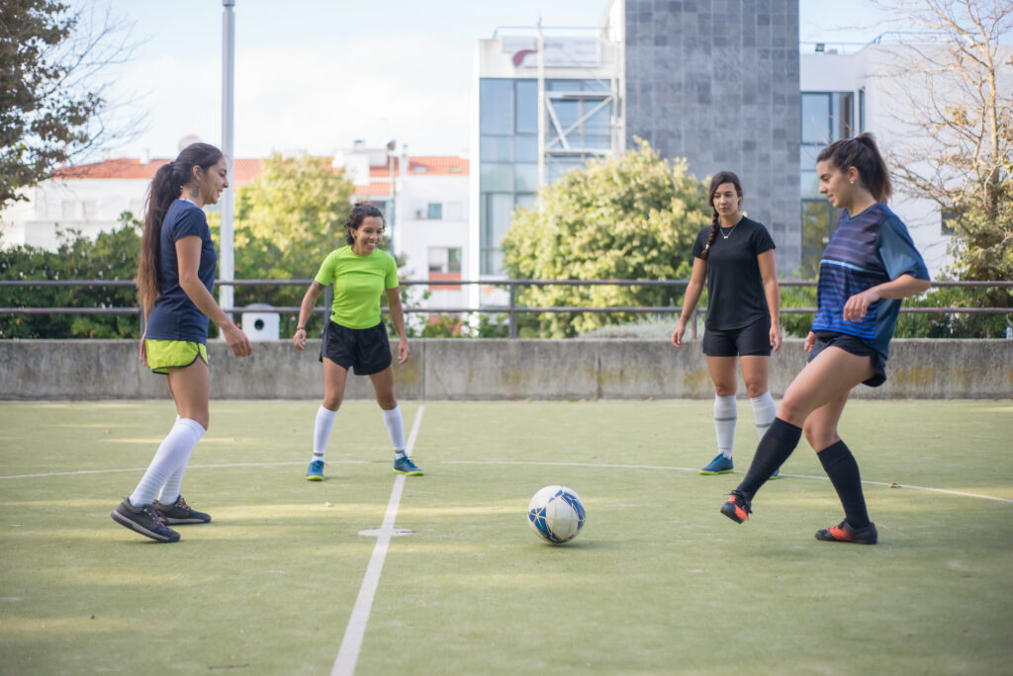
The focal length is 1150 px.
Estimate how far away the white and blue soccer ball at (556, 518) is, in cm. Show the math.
Endpoints: (527, 514), (585, 514)
Actual size: about 29.6 cm
Size in pixels = 585 - 527 = 58 px
Depth = focal length * actual size / size in pixels = 1150 * 29.6 / 58 = 586.9 cm
